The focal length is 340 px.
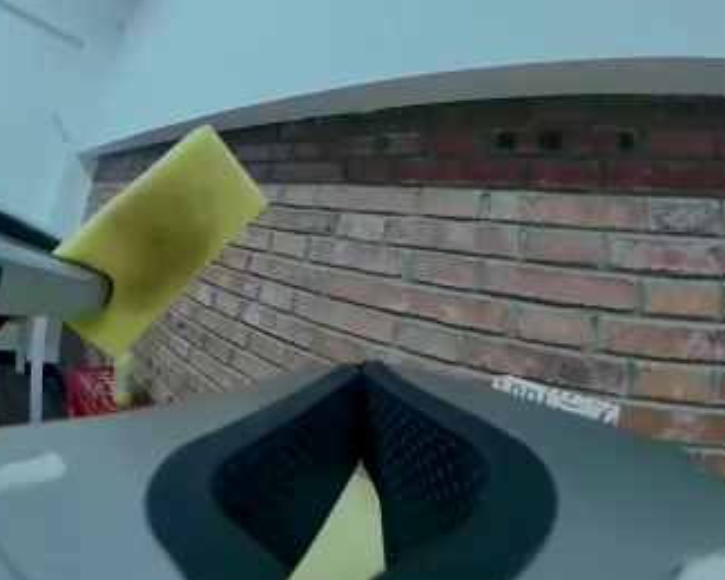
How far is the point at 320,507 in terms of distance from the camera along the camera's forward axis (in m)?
0.10

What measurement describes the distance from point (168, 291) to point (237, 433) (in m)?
0.16

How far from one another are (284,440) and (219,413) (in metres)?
0.02

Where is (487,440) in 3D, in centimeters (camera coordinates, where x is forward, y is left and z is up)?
(7.5, -2.8, -3.5)

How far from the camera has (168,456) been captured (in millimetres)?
65

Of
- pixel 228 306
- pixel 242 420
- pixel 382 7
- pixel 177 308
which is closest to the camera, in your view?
pixel 242 420

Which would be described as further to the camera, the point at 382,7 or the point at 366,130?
the point at 366,130

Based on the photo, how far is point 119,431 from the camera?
0.227 feet

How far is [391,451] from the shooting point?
3.94 inches

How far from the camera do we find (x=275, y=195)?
0.77 metres

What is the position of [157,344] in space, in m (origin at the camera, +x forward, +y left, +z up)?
(1.009, 0.648, -0.198)

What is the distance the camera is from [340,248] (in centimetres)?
65.7

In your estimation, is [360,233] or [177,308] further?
[177,308]

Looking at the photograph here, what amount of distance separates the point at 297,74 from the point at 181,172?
0.52 meters

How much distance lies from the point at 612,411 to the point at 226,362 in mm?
776

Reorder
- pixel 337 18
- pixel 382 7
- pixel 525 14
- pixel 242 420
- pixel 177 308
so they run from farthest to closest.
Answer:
pixel 177 308
pixel 337 18
pixel 382 7
pixel 525 14
pixel 242 420

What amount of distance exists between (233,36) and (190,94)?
0.21m

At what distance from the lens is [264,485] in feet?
0.26

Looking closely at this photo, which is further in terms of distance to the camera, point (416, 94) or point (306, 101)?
point (306, 101)

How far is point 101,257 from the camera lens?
170 mm

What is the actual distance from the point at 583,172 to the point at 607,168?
38 mm

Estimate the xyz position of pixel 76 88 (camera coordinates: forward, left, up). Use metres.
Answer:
(1.483, 1.826, 1.149)

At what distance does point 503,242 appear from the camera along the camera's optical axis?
0.50m
